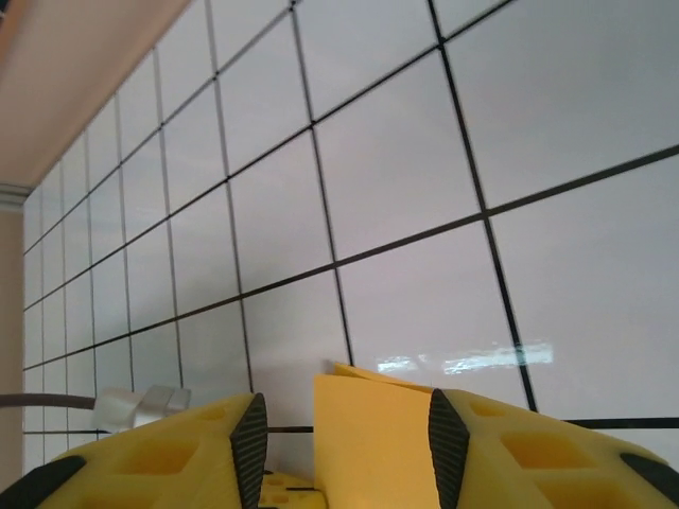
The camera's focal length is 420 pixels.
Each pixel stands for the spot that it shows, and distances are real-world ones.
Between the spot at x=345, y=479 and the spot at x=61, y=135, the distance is 0.639 metres.
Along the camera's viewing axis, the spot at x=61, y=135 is 0.616 metres out.
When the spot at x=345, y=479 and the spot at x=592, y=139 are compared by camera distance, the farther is the spot at x=345, y=479.
